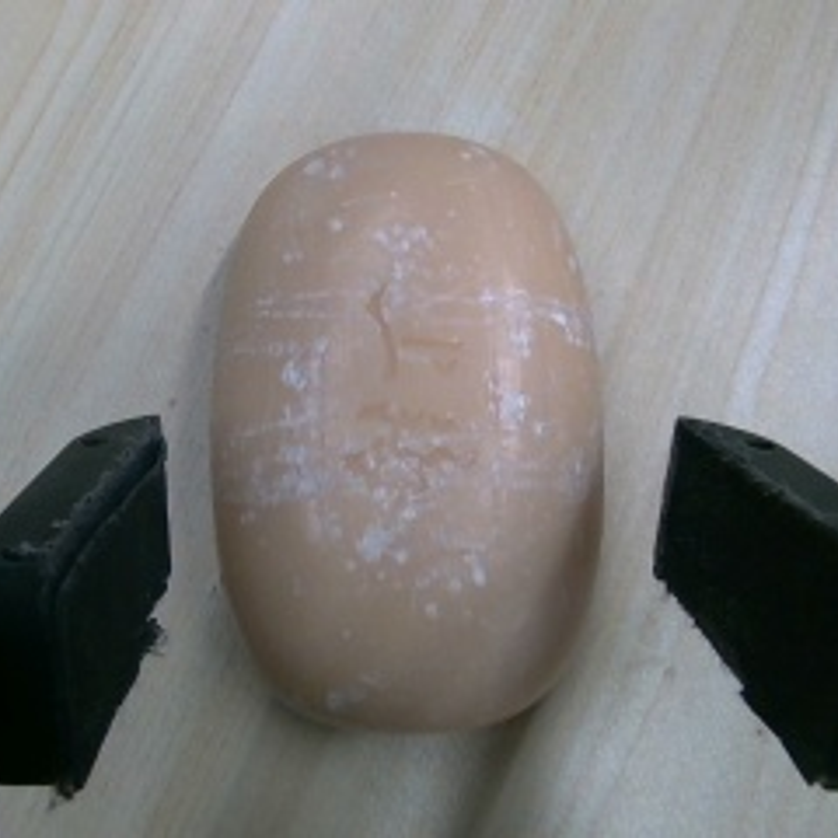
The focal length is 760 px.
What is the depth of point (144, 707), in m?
0.123
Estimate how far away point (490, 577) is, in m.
0.099
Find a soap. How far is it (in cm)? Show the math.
Pixel: (406, 420)
Edge pixels: (406, 134), (406, 731)
Span in the image = 731 - 134 = 597 px
Real span ≈ 8.8 cm
Depth = focal length * real span / span in the image = 760 * 8.8 / 597 = 11.2 cm
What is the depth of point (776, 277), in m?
0.134
